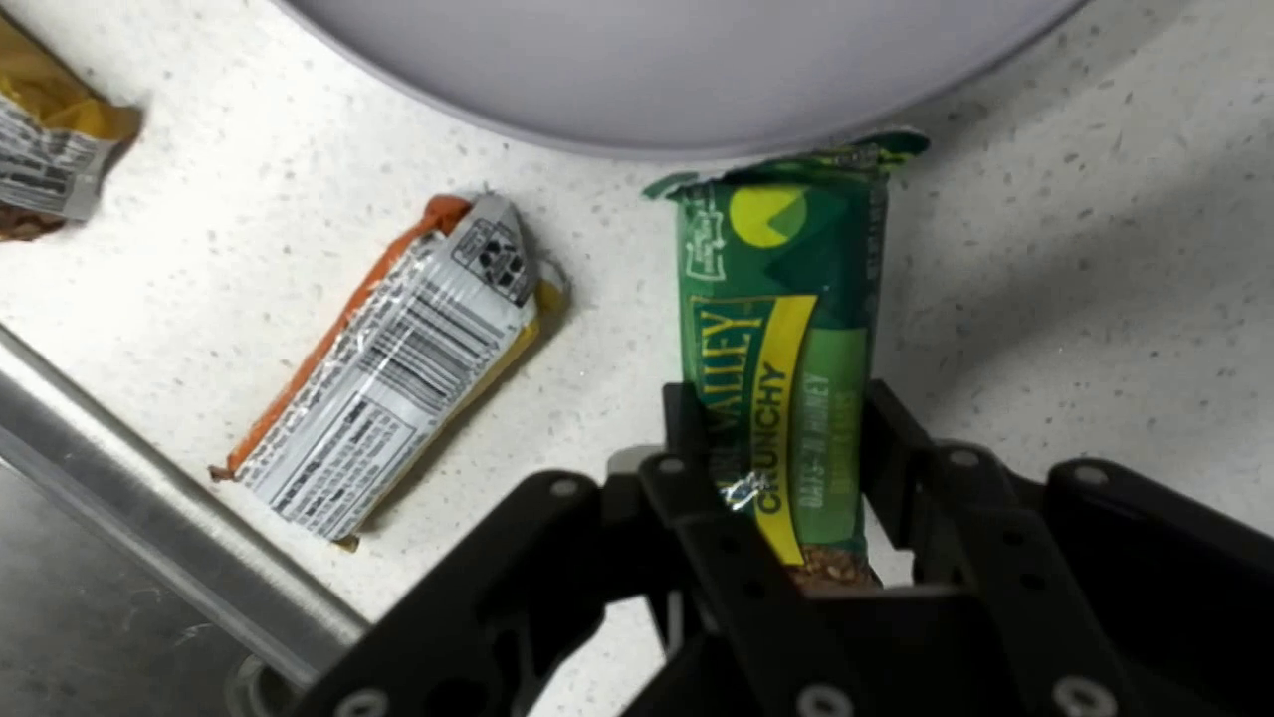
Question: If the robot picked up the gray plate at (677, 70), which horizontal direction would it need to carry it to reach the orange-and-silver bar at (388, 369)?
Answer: Left

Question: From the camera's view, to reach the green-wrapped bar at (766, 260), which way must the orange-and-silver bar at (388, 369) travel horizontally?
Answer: Right

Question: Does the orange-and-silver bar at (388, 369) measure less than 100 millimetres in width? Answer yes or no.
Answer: Yes

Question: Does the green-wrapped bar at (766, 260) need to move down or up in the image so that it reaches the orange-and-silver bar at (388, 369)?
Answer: Down

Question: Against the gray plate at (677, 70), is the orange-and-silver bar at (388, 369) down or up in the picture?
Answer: Down

